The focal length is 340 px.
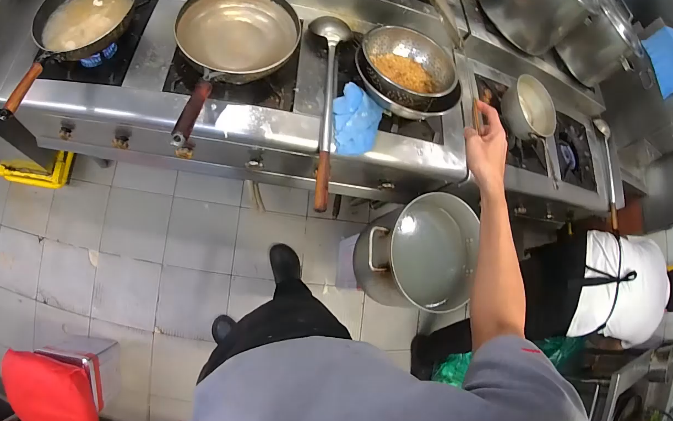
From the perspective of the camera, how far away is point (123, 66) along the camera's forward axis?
61.9 centimetres

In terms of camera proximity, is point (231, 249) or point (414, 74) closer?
point (414, 74)

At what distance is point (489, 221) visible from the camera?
1.548ft

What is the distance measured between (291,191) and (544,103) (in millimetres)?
1070

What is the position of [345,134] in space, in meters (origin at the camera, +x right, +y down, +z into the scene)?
(0.022, -0.167, 0.738)

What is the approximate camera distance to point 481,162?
19.15 inches

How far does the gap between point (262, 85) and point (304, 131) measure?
14.6 centimetres

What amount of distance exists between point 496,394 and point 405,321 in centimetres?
136.8

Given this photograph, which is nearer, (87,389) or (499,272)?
(499,272)

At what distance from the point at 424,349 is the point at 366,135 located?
44.07 inches

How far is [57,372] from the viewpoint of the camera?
651mm

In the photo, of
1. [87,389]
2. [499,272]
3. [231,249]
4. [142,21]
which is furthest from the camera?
[231,249]

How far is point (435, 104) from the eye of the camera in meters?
0.767

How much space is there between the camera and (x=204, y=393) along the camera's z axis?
1.389ft

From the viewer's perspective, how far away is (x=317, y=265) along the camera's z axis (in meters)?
1.459

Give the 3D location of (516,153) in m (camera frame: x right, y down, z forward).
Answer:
(0.563, -0.160, 0.932)

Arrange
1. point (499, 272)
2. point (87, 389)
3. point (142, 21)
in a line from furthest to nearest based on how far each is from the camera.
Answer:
1. point (87, 389)
2. point (142, 21)
3. point (499, 272)

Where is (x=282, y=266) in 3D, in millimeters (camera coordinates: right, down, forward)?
(-221, 234, 1381)

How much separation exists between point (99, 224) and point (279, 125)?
3.313 feet

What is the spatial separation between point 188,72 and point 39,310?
1.214m

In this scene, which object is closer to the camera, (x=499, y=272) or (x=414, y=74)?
(x=499, y=272)

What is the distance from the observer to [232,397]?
1.192 ft

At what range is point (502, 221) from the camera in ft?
1.534
